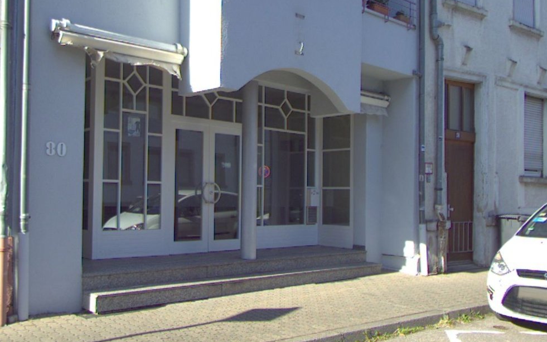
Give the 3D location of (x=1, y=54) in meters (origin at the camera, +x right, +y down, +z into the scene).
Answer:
(-2.85, -1.19, 5.43)

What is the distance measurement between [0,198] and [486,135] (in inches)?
390

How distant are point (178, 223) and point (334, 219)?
13.2 feet

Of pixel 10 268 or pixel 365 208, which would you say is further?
pixel 365 208

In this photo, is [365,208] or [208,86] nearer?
[208,86]

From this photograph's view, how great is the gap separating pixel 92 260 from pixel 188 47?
3093 millimetres

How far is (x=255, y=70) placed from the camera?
7.14m

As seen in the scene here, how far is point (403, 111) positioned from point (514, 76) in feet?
13.2

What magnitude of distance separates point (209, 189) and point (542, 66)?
9.17 metres

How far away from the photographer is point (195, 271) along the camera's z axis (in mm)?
7394

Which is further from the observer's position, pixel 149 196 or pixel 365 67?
pixel 365 67

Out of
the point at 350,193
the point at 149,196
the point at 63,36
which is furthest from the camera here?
the point at 350,193

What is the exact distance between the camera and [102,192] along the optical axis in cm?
763

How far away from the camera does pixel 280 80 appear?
8774 mm

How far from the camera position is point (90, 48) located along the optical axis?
6069mm

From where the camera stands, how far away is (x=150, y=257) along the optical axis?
7951mm

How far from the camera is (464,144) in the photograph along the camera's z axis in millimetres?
11992

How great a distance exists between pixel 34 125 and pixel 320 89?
14.1 feet

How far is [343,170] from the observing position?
11.4 meters

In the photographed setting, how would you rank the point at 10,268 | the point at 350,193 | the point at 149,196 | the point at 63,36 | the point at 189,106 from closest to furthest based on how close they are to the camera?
1. the point at 10,268
2. the point at 63,36
3. the point at 149,196
4. the point at 350,193
5. the point at 189,106

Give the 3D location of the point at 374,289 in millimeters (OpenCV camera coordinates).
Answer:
(1438, 1653, 8277)

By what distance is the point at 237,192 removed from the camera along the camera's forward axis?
31.1 feet

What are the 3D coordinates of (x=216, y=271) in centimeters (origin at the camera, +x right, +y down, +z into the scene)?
(-81, 136, 771)
